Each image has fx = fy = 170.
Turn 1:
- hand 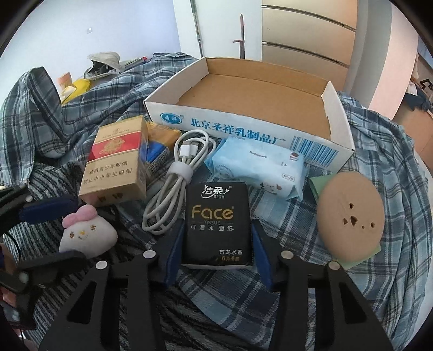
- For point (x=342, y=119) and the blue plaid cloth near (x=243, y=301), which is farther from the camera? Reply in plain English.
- Of point (x=342, y=119) and the blue plaid cloth near (x=243, y=301), the more distant from the viewpoint is point (x=342, y=119).
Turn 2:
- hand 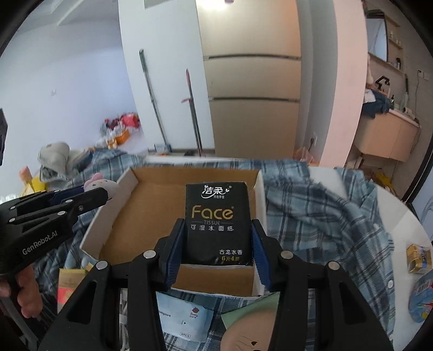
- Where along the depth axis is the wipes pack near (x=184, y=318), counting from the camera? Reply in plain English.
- The wipes pack near (x=184, y=318) sits 118 mm from the camera.
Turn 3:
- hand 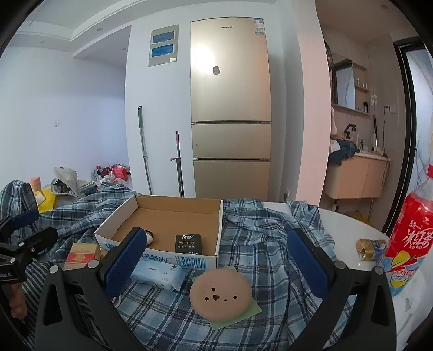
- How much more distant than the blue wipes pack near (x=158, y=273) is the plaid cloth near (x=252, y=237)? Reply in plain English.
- Seen from the camera, the plaid cloth near (x=252, y=237) lies further off than the blue wipes pack near (x=158, y=273) by about 120 mm.
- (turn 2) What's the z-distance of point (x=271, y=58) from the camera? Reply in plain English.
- The depth of point (x=271, y=58) is 640 mm.
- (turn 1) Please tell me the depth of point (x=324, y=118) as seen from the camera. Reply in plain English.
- Seen from the camera, point (x=324, y=118) lies at a depth of 201 mm.
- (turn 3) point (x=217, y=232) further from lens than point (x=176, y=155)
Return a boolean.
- False
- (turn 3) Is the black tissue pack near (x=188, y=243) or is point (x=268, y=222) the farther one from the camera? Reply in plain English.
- For the black tissue pack near (x=188, y=243) versus point (x=268, y=222), the deeper object is point (x=268, y=222).
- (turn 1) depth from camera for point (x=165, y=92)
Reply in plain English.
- The z-distance from the camera to point (x=165, y=92) is 202 mm.
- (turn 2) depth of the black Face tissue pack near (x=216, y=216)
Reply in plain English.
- The camera is separated from the black Face tissue pack near (x=216, y=216) by 112 mm.
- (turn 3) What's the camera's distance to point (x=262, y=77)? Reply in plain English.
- The distance from the camera to point (x=262, y=77) is 884 mm.
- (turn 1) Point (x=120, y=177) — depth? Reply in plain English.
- Point (x=120, y=177) sits 108 mm from the camera.
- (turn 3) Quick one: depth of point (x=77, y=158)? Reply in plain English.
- Seen from the camera, point (x=77, y=158) lies at a depth of 2039 mm.
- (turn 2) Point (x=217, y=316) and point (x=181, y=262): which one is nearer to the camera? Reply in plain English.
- From the camera's viewpoint, the closer of point (x=217, y=316) and point (x=181, y=262) is point (x=181, y=262).
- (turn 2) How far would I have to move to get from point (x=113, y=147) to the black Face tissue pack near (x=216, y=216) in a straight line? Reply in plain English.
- The Euclidean distance from point (x=113, y=147) to the black Face tissue pack near (x=216, y=216) measures 2643 mm.
